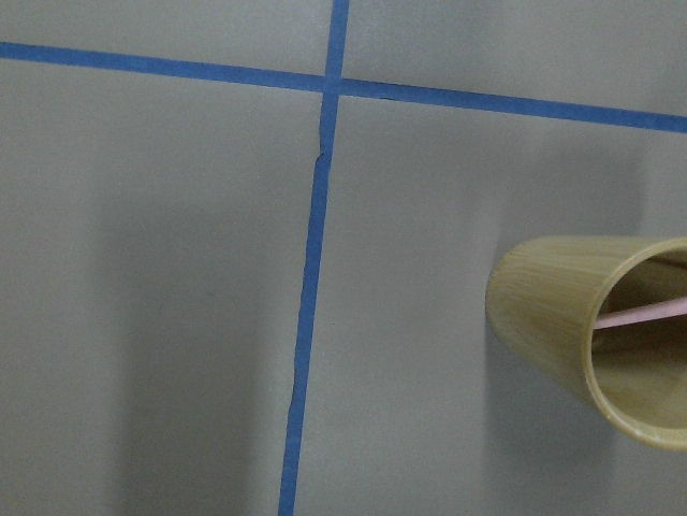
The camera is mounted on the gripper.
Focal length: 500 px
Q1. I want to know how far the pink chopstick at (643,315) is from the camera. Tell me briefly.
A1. About 225 millimetres from the camera.

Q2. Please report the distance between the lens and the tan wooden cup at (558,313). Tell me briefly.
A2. About 219 millimetres.

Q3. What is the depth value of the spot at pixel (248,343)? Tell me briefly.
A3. 320 millimetres or so.

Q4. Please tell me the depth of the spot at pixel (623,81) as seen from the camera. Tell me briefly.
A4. Approximately 312 millimetres.

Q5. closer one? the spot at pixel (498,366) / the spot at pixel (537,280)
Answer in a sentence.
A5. The spot at pixel (537,280) is the nearer one.

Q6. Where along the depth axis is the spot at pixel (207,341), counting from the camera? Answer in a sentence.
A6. It's 320 millimetres away.

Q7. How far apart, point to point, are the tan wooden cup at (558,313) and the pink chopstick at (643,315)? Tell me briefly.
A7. 42 millimetres or so.

